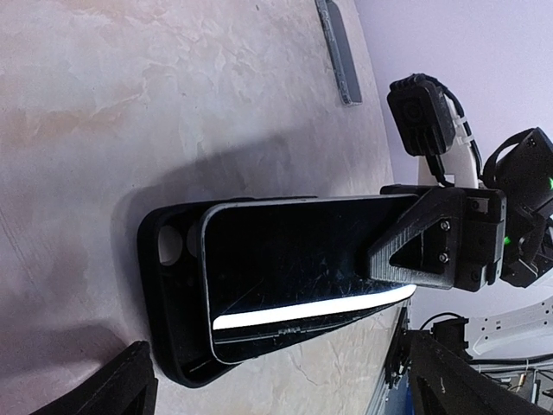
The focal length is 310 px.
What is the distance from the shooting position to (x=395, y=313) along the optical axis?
532 mm

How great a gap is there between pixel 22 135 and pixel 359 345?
36.3 cm

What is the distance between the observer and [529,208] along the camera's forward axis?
0.628ft

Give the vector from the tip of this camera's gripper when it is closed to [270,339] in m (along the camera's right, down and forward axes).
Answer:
(-0.005, 0.008, 0.033)

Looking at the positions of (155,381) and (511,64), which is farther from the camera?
(511,64)

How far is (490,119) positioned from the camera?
53.4 centimetres

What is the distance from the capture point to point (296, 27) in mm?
253

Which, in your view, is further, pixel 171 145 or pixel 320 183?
pixel 320 183

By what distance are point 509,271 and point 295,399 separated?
20.6cm

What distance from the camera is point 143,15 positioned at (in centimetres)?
10.9

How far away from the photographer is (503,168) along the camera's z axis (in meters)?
0.208

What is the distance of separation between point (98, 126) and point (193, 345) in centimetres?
9.5

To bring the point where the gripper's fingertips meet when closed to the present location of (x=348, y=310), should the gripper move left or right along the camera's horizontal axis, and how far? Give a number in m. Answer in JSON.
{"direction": "right", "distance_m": 0.036}

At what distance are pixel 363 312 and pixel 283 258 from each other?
66 millimetres

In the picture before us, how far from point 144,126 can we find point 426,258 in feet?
0.588

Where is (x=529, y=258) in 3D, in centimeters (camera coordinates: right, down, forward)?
(21.2, 4.3, 19.3)

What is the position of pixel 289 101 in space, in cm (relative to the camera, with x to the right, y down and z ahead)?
(0.9, -8.1, 22.4)

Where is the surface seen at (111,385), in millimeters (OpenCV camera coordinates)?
(-46, 49, 65)

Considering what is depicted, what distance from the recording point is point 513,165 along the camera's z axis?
0.654 ft

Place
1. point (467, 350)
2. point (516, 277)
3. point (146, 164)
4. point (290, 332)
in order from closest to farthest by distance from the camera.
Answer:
point (146, 164), point (290, 332), point (516, 277), point (467, 350)

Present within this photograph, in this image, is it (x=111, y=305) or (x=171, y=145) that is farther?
(x=171, y=145)

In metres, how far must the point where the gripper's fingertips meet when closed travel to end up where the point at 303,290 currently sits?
0.045

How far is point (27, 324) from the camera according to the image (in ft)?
0.214

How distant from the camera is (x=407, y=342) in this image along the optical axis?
50.9 cm

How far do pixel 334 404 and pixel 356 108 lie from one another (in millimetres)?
366

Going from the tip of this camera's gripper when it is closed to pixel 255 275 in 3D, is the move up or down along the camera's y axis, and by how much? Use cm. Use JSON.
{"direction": "up", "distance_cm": 2.3}

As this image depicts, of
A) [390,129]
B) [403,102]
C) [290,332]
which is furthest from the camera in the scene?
[390,129]
